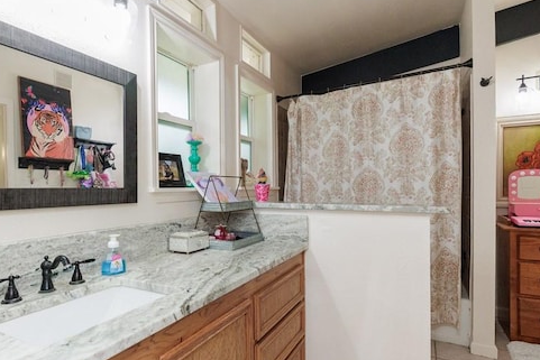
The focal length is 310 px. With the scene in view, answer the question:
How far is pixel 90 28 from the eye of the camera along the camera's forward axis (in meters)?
1.31

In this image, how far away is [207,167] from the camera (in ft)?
7.25

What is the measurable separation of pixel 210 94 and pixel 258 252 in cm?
123

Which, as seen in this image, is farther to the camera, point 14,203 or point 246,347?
point 246,347

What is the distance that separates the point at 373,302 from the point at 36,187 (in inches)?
66.1

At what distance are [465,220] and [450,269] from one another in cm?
47

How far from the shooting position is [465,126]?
264 cm

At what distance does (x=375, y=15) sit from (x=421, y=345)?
245 centimetres

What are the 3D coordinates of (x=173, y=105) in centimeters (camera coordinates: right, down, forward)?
(-67, -50, 214)

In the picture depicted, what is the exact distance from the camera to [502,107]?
118 inches

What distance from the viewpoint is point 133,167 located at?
1470 millimetres

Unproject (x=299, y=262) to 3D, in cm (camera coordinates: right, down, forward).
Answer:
(16, 48, 178)

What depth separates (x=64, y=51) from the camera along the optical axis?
1188 millimetres

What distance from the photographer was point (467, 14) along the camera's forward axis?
2.57m

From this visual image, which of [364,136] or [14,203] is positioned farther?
[364,136]

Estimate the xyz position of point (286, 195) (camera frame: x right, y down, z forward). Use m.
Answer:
(0.15, 0.16, 3.04)

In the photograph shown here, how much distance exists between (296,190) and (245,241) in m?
1.32

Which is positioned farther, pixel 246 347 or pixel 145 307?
pixel 246 347

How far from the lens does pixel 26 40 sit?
1.06 meters

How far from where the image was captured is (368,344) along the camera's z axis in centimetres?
174

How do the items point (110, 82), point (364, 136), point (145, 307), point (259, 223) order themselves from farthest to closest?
point (364, 136) → point (259, 223) → point (110, 82) → point (145, 307)

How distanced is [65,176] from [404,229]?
160 centimetres

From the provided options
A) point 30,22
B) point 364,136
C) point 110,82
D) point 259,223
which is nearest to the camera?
point 30,22
